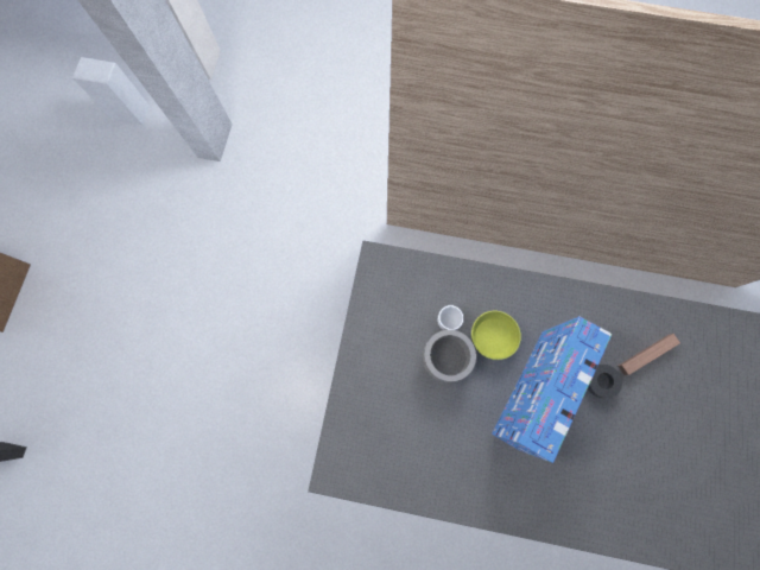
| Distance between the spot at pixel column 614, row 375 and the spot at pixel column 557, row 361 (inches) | 8.9 |
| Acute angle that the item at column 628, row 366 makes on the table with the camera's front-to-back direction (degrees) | 62 |
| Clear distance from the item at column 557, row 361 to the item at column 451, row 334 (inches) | 3.7 |
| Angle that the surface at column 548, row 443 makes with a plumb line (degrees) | 90 |
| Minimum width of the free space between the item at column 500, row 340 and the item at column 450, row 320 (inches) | 0.9 |
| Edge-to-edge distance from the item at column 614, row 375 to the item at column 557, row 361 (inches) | 2.0 |
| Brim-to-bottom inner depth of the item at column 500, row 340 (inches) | 0.9 |
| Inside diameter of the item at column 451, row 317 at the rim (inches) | 1.7 |
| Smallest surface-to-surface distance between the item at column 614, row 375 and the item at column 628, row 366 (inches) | 0.6 |
